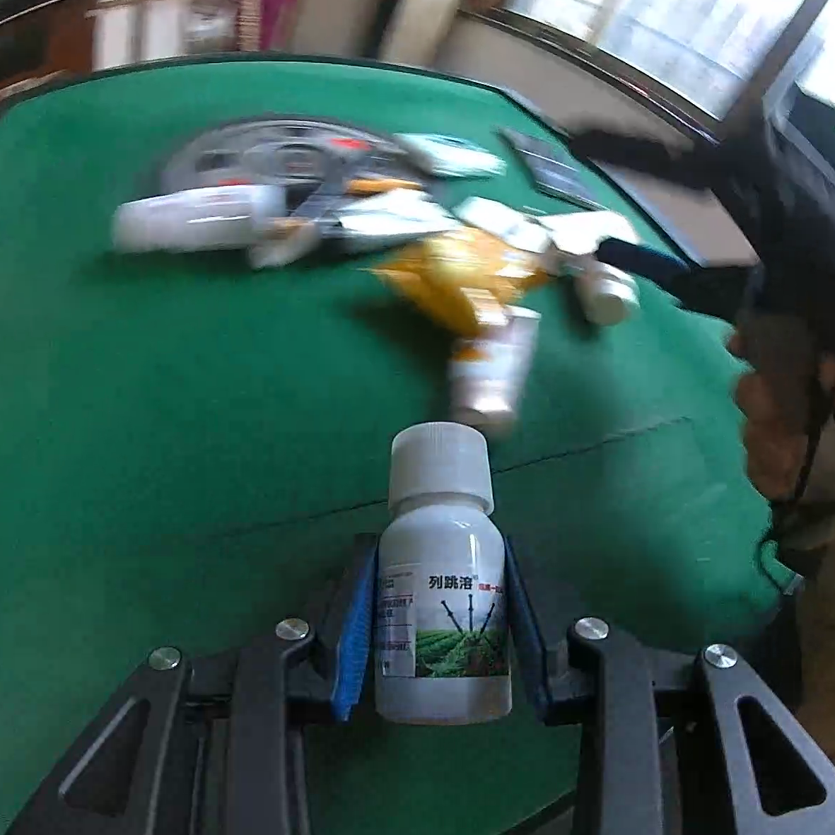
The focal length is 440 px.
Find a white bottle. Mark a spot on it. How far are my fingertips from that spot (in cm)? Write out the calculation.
Where the fingertips would meet: at (441, 546), depth ≈ 13.1 cm
White bottle: at (441, 592), depth ≈ 9.3 cm
Forward = object depth - fingertip depth = 9.3 - 13.1 = -3.8 cm
Right of the fingertips ≈ 0.0 cm
Down from the fingertips ≈ 0.1 cm
Total distance = √(forward² + right² + down²) = √((-3.8)² + 0.0² + 0.1²) = 3.8 cm
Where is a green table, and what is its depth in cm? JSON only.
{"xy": [90, 452], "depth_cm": 12.6}
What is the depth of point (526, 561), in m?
0.103
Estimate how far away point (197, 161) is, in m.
0.234
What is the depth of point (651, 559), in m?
0.185
